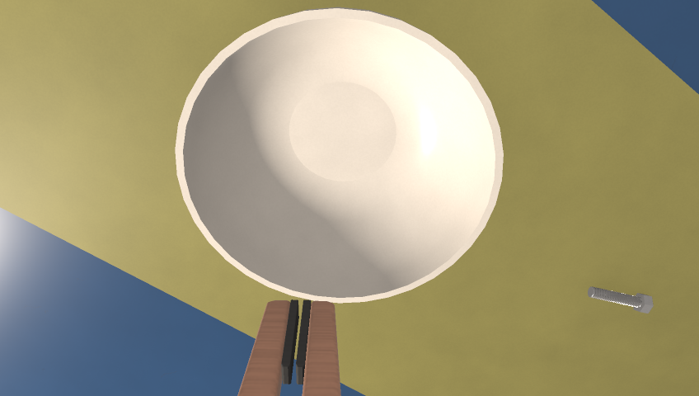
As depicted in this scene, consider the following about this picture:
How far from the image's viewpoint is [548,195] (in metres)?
0.266

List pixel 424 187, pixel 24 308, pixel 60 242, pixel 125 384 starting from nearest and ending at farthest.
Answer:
1. pixel 424 187
2. pixel 60 242
3. pixel 24 308
4. pixel 125 384

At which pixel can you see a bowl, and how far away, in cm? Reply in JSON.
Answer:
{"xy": [339, 155], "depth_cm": 25.3}

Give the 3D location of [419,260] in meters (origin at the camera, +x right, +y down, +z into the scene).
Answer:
(0.031, 0.028, 0.242)

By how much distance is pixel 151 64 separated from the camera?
0.782 ft

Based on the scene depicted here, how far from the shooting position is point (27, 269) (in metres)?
0.298

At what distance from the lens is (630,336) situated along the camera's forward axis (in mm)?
309

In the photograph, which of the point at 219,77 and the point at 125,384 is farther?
the point at 125,384

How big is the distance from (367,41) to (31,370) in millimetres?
292

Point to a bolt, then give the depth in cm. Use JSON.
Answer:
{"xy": [623, 299], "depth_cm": 28.7}

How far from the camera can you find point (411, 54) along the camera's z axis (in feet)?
0.702

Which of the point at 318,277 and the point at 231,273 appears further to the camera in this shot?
the point at 231,273

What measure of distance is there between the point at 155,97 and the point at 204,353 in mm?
160

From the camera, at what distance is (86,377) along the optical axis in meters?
0.339

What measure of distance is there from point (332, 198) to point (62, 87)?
0.133 m

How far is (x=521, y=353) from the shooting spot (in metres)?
0.318

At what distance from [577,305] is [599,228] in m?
0.050

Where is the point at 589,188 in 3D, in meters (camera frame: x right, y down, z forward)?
(0.116, -0.005, 0.263)

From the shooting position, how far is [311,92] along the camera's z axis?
0.239 m
